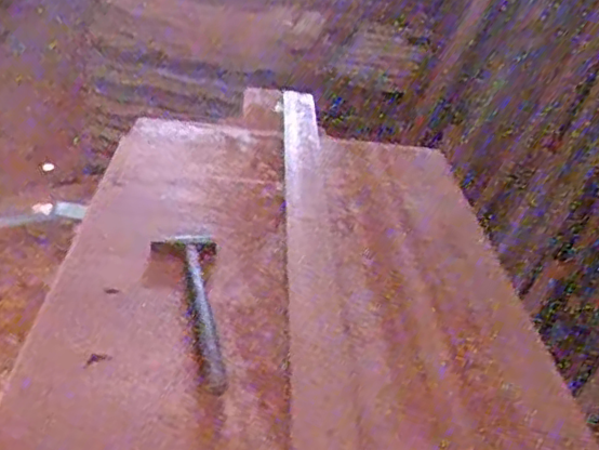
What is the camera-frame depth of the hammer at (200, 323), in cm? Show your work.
Opposite edges: (165, 238), (225, 389)
Physical size across the view: about 22.7 cm
Size in pixels = sqrt((225 - 165)^2 + (389 - 238)^2) = 162 px
Focal length: about 670 px
Distance = focal length * physical size / size in pixels = 670 * 22.7 / 162 = 93.9 cm
